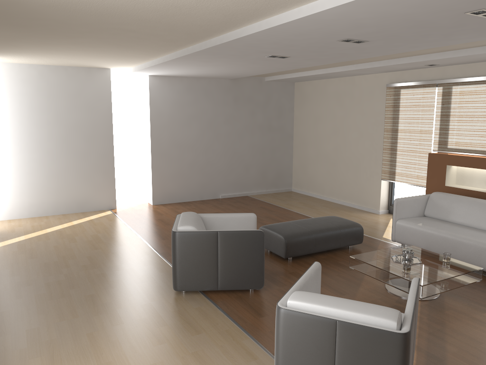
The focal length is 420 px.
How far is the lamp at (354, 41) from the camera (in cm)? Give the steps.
Edges: (341, 39), (365, 42)
Physical span ≈ 24.7 cm
Span in the image = √((365 − 341)² + (42 − 39)²) = 24 px
Depth = focal length × physical span / span in the image = 420 × 24.7 / 24 = 432.2 cm
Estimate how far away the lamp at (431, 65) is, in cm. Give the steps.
Edges: (426, 66), (439, 64)
Physical span ≈ 18.6 cm
Span in the image = √((439 − 426)² + (66 − 64)²) = 13 px
Depth = focal length × physical span / span in the image = 420 × 18.6 / 13 = 600.9 cm
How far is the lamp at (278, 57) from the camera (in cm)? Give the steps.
Edges: (266, 56), (288, 57)
Physical span ≈ 28.4 cm
Span in the image = √((288 − 266)² + (57 − 56)²) = 22 px
Depth = focal length × physical span / span in the image = 420 × 28.4 / 22 = 542.2 cm
